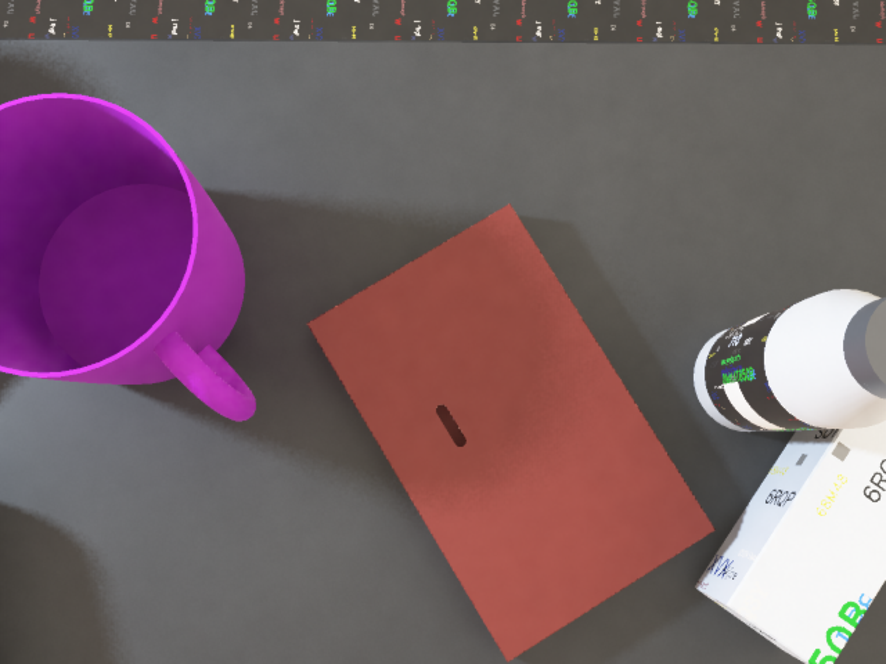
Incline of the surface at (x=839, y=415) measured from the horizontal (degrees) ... 70
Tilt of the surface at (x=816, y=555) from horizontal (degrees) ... 0
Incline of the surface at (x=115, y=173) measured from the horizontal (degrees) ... 87
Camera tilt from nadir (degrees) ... 7
